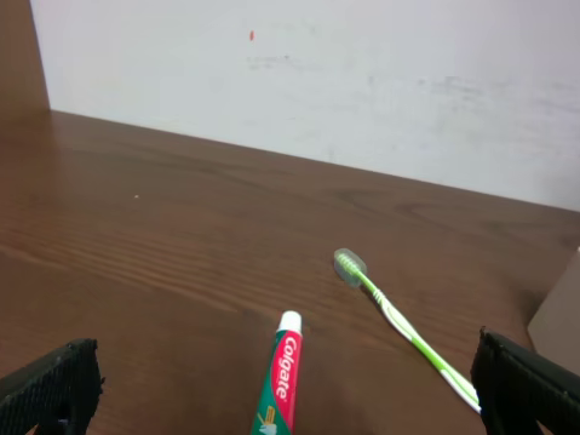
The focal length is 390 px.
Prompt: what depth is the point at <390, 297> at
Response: 14.6 inches

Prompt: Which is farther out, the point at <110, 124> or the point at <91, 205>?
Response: the point at <110, 124>

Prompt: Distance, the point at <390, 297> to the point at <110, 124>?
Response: 21.5 inches

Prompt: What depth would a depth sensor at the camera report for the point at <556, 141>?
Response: 21.3 inches

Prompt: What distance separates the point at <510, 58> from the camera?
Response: 19.8 inches

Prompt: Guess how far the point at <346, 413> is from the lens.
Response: 10.4 inches

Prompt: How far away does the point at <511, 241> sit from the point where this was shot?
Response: 19.2 inches

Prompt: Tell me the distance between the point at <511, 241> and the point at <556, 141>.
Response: 6.7 inches

